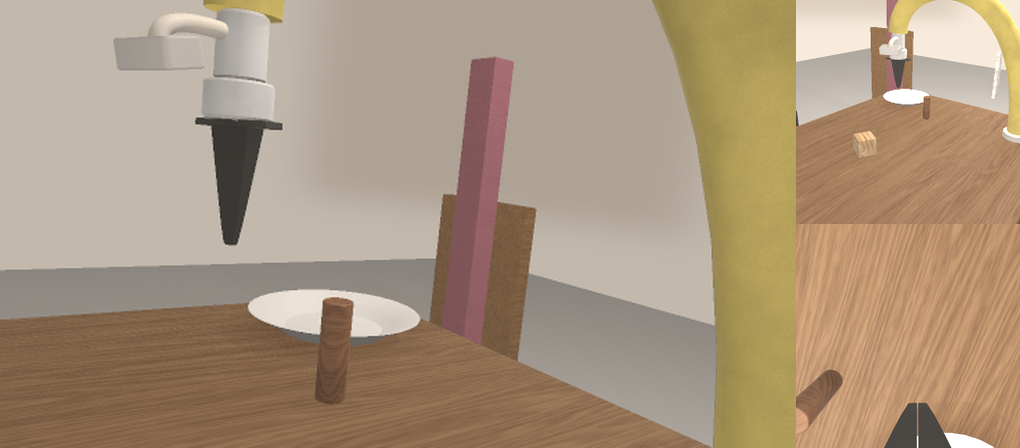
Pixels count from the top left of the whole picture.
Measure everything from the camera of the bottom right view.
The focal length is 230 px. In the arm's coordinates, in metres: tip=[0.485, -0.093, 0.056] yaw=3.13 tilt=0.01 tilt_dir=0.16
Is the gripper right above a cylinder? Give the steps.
Cylinder: at (809, 403)
Spot straight below the gripper: (918, 353)
Error right in the image ≈ -0.091 m
Error up in the image ≈ -0.022 m
Image right, in the arm's axes = (cos(yaw), sin(yaw)) = (cos(3.13), sin(3.13)) = (-1.000, 0.012)
Image up, in the arm's axes = (-sin(yaw), cos(yaw)) = (-0.012, -1.000)
Move = error right × image right + error up × image up = -0.091 × (-1.000, 0.012) + (-0.022) × (-0.012, -1.000) = (0.091, 0.021) m
Target = tip + move = (0.485, -0.093) + (0.091, 0.021) = (0.576, -0.072) m
Distance to move = √(0.091² + 0.021²) = 0.093 m
Lined up (within 0.02 m)? 0.093 ≥ 0.02, so no
